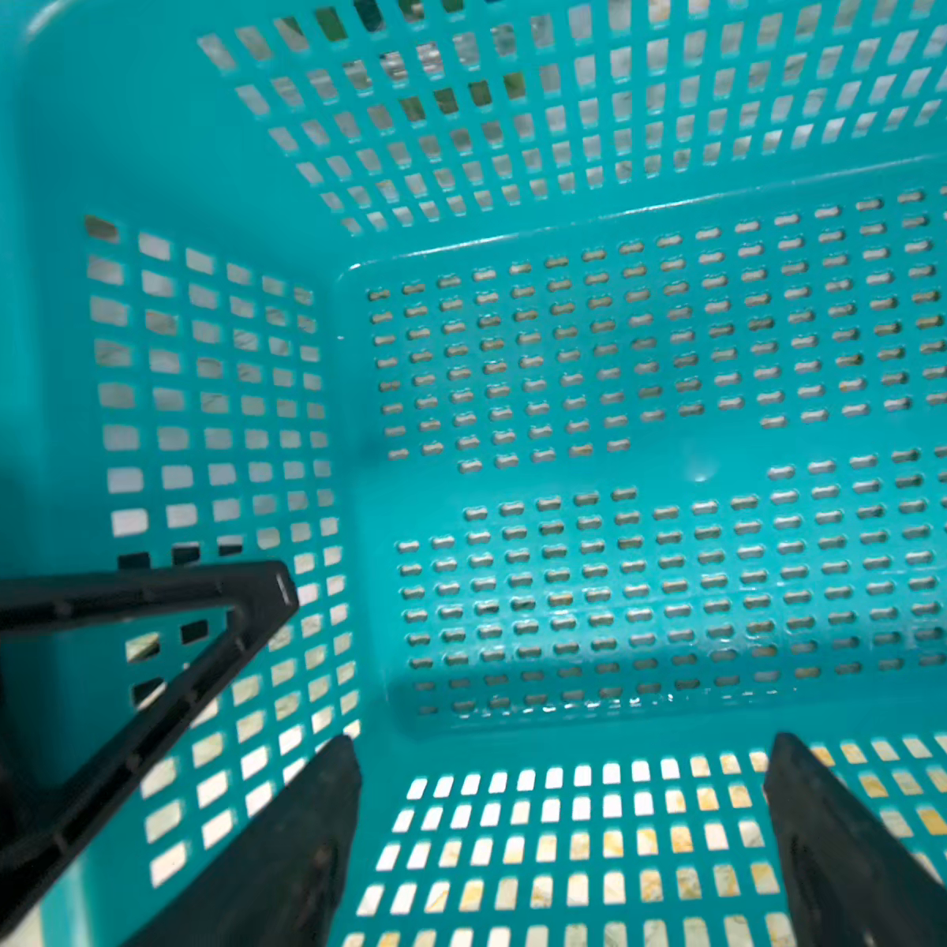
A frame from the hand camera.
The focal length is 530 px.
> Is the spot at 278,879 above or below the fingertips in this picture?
below
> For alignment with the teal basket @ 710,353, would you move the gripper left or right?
right
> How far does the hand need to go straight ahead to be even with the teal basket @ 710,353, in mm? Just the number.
148
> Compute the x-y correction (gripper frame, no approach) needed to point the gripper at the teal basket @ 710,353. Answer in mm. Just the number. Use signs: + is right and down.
64, -29
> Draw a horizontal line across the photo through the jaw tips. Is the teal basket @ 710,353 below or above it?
above
